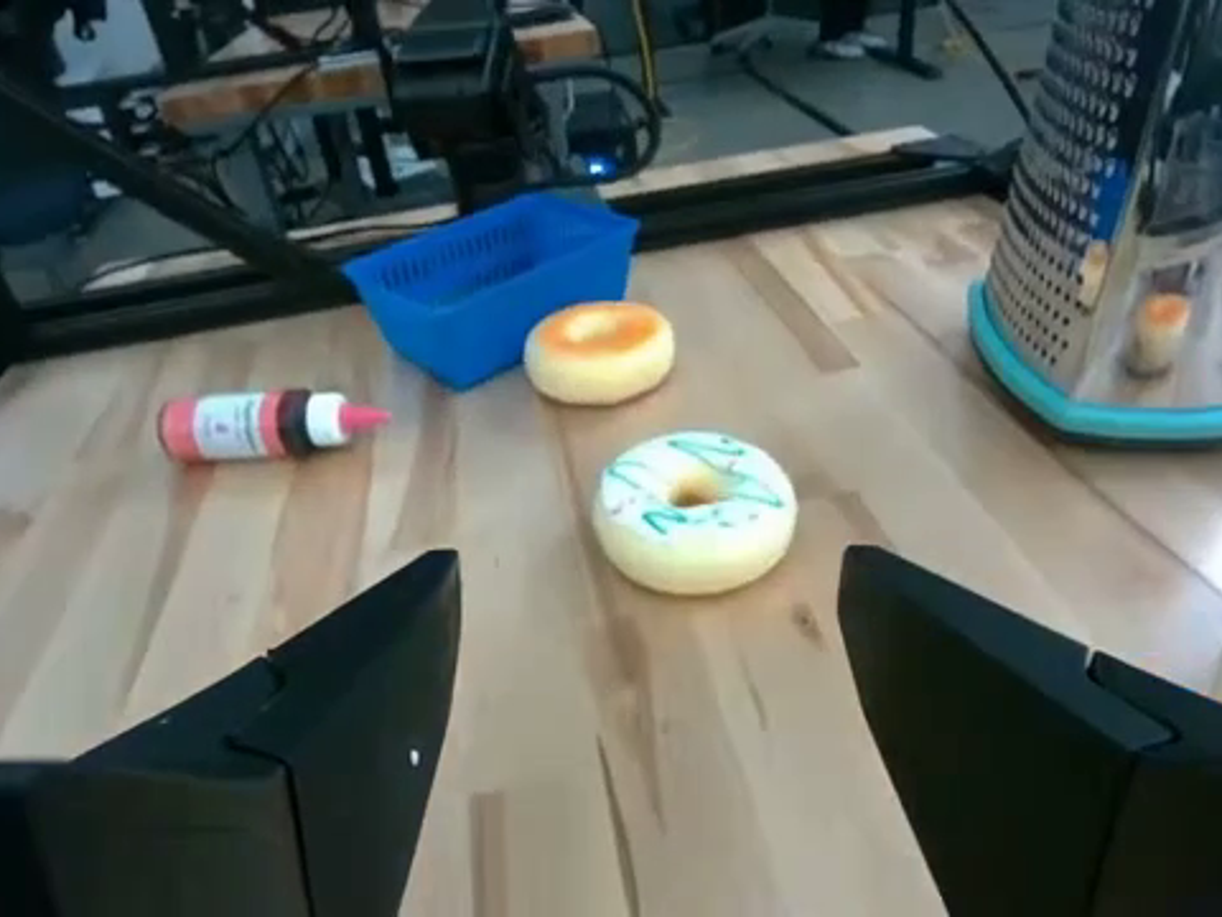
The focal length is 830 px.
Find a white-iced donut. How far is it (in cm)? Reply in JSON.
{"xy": [693, 513], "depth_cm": 32.0}
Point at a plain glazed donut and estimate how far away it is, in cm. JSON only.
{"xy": [599, 357], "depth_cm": 43.2}
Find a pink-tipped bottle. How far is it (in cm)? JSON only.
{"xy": [253, 424], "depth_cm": 42.3}
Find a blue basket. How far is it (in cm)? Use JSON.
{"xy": [548, 233], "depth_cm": 55.9}
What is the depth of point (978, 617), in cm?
8.3
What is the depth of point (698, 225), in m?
0.607
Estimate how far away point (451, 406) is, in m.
0.465
